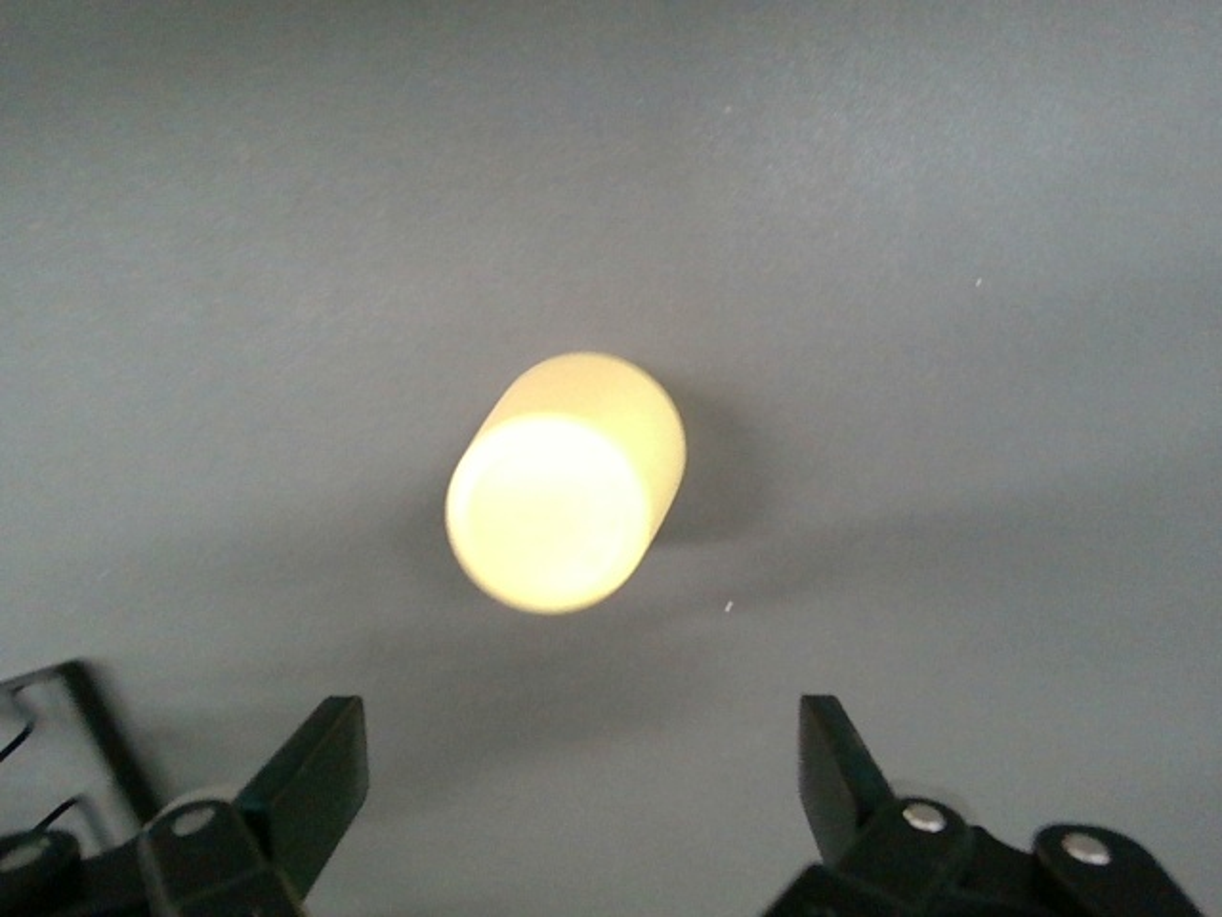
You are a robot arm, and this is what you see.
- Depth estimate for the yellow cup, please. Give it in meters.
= 0.195
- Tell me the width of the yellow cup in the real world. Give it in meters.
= 0.057
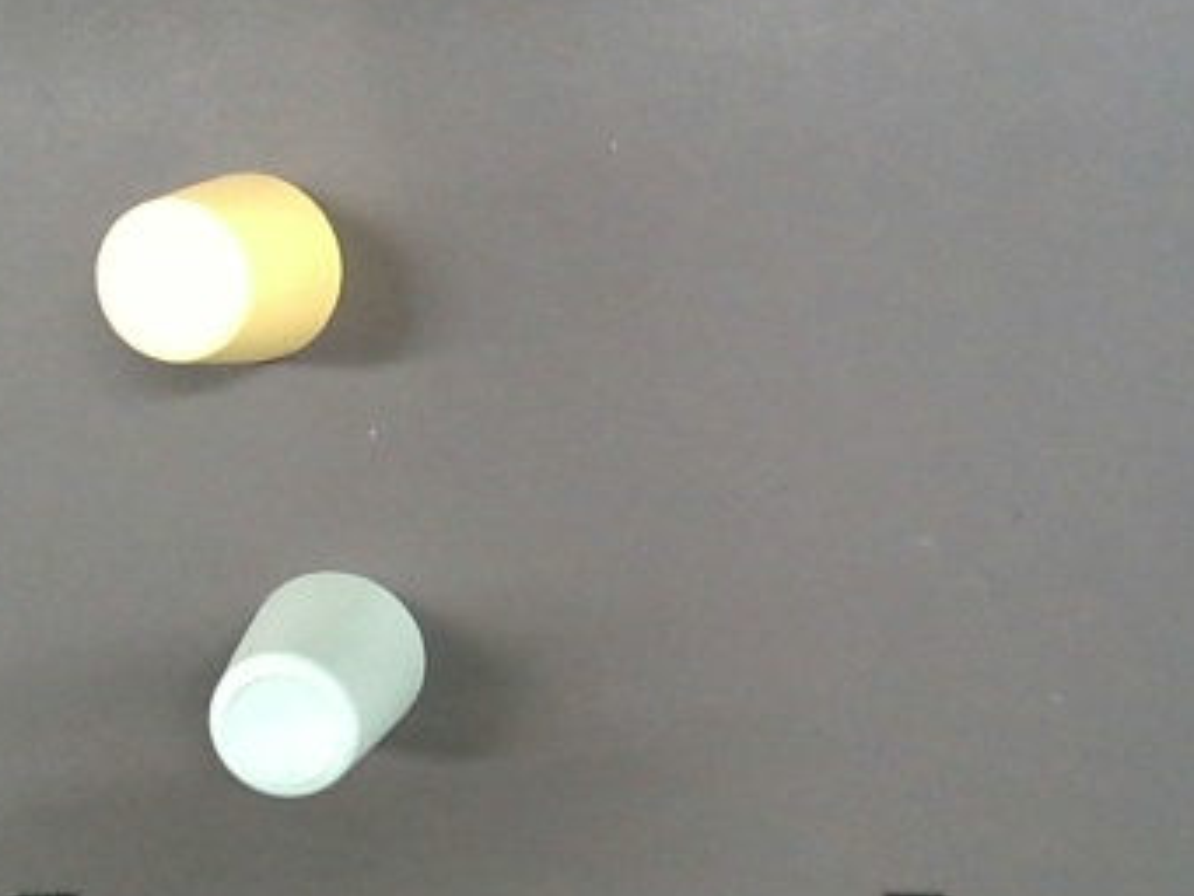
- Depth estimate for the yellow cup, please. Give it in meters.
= 0.466
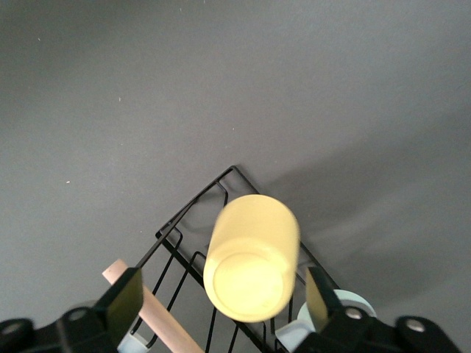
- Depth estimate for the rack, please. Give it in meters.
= 0.336
